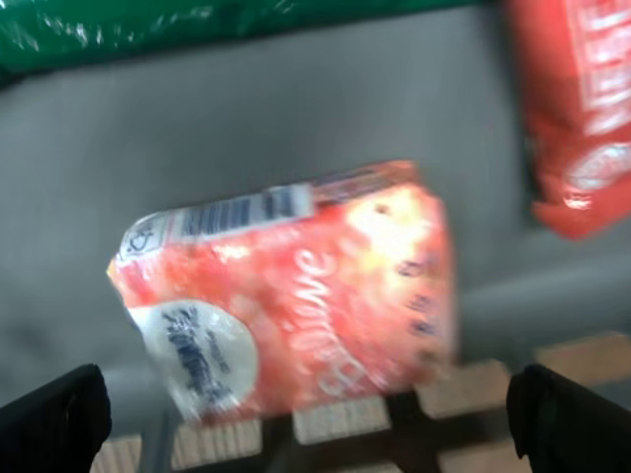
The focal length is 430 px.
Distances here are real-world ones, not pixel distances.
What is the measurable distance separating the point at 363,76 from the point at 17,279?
116 mm

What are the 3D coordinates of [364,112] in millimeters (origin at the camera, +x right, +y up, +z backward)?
(13, 33, -113)

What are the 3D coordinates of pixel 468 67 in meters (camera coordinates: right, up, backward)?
(0.040, 0.044, -0.110)

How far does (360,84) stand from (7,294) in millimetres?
122

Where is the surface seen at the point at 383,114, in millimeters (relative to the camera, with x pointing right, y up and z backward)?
(18, 32, -114)

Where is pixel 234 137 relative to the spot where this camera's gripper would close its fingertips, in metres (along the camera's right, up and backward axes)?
(-0.020, 0.060, -0.018)

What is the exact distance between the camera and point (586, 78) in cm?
9.8

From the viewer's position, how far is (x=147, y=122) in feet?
0.359

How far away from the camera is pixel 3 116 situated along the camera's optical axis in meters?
0.105

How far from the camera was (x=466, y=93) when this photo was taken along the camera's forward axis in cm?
11.3

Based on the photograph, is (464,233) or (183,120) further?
(464,233)

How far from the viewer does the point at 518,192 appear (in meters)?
0.127

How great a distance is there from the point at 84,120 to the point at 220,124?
3.4cm

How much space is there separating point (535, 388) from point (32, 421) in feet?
0.317

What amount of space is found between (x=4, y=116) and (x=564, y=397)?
0.140 m

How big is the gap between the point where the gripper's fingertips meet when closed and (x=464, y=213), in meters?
0.070

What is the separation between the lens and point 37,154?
0.110 m

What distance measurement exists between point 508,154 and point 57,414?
12.5 centimetres

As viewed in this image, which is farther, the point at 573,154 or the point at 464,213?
the point at 464,213

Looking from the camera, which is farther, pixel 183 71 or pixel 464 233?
pixel 464 233

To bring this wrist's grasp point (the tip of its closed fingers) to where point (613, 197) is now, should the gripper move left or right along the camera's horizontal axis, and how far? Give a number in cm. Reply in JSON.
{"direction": "right", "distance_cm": 8.2}

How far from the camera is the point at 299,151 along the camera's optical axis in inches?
4.59

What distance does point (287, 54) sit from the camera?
0.105 m

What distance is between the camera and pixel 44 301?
0.431ft
